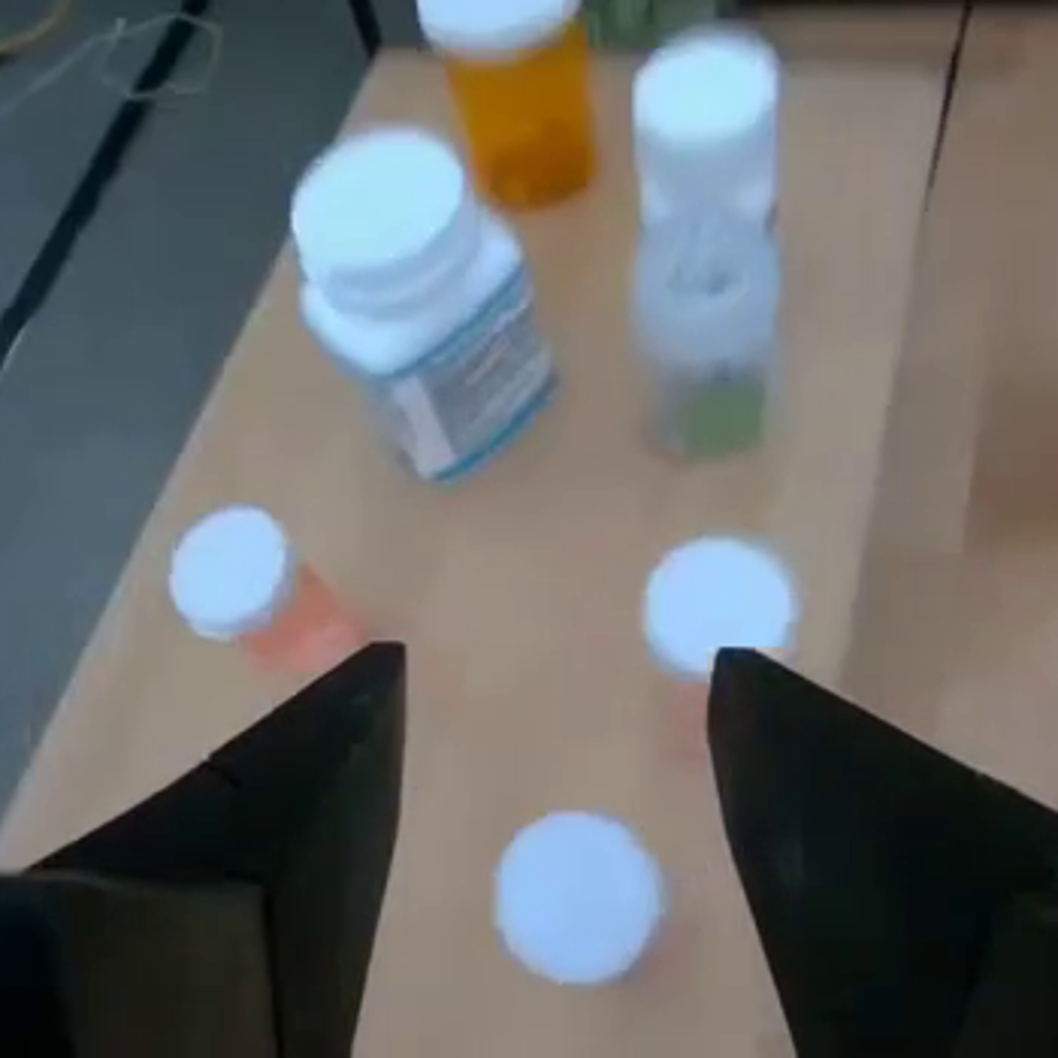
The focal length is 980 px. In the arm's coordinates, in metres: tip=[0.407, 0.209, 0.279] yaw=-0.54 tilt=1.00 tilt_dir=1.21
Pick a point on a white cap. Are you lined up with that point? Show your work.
White cap: at (575, 881)
Going straight down, the gripper lands at: (686, 946)
Error right in the image ≈ -0.017 m
Error up in the image ≈ 0.006 m
Image right, in the arm's axes = (cos(yaw), sin(yaw)) = (cos(-0.54), sin(-0.54)) = (0.858, -0.514)
Image up, in the arm's axes = (-sin(yaw), cos(yaw)) = (0.514, 0.858)
Move = error right × image right + error up × image up = -0.017 × (0.858, -0.514) + 0.006 × (0.514, 0.858) = (-0.012, 0.014) m
Target = tip + move = (0.407, 0.209) + (-0.012, 0.014) = (0.395, 0.223) m
Length of the move = √((-0.012)² + 0.014²) = 0.018 m
Lined up (within 0.02 m)? 0.018 < 0.02, so yes
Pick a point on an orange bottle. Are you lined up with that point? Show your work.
Orange bottle: at (503, 25)
Going straight down, the gripper lands at: (686, 946)
Error right in the image ≈ -0.012 m
Error up in the image ≈ 0.218 m
Image right, in the arm's axes = (cos(yaw), sin(yaw)) = (cos(-0.54), sin(-0.54)) = (0.858, -0.514)
Image up, in the arm's axes = (-sin(yaw), cos(yaw)) = (0.514, 0.858)
Move = error right × image right + error up × image up = -0.012 × (0.858, -0.514) + 0.218 × (0.514, 0.858) = (0.102, 0.193) m
Target = tip + move = (0.407, 0.209) + (0.102, 0.193) = (0.509, 0.402) m
Length of the move = √(0.102² + 0.193²) = 0.218 m
Lined up (within 0.02 m)? 0.218 ≥ 0.02, so no
